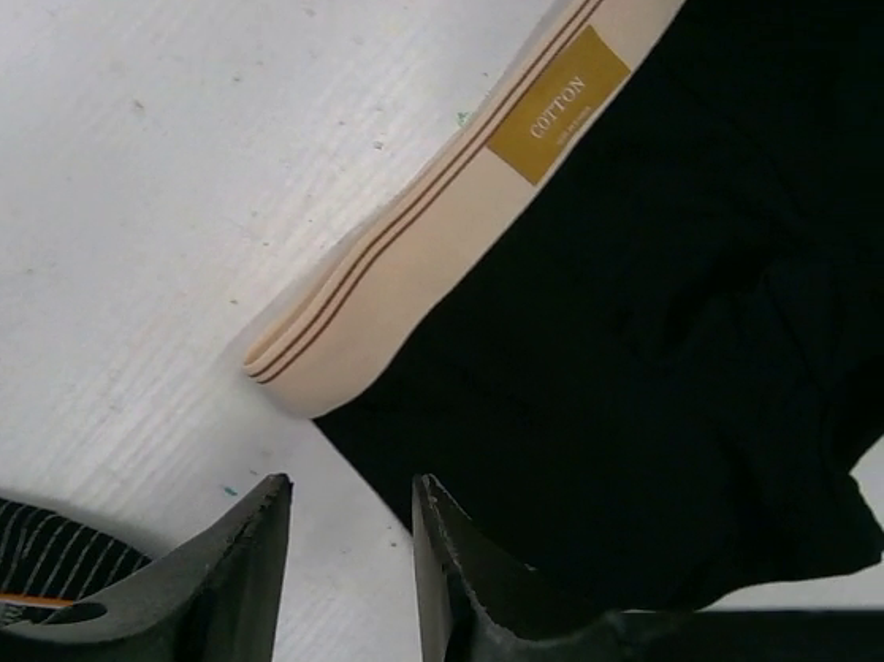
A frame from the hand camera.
### What distance is the ochre label near x=586, y=70 from the robot's fingertips?
18.0 cm

### distance left right from fingers to the black cloth near x=642, y=393?
right: 10.7 cm

### How far to go forward till I'm level with the black cloth near x=642, y=393?
7.4 cm

